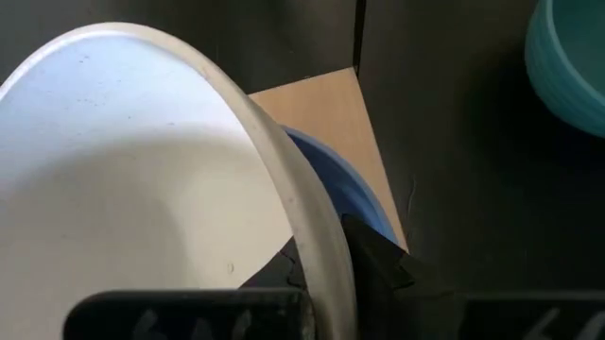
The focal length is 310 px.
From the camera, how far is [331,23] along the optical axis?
27.2 cm

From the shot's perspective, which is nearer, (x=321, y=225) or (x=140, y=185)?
(x=321, y=225)

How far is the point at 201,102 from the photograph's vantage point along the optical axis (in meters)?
0.122

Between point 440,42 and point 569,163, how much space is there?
0.449 feet

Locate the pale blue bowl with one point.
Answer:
(345,184)

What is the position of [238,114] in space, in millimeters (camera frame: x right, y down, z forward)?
(-15, -13, 70)

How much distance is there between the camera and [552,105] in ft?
0.679

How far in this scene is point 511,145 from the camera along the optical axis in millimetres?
234

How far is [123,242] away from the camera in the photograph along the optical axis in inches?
5.88

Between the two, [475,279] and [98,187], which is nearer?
[98,187]

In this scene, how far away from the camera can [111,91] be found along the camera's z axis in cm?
12.2

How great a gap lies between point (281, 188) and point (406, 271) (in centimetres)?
3.2

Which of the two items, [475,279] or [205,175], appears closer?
[205,175]

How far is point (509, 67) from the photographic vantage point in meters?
0.247

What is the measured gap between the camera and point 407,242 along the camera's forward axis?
0.229m

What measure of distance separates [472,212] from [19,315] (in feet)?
0.889

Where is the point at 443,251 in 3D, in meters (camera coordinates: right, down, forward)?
(0.102, 0.058, 0.225)

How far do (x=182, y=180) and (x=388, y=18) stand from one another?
8.93 inches
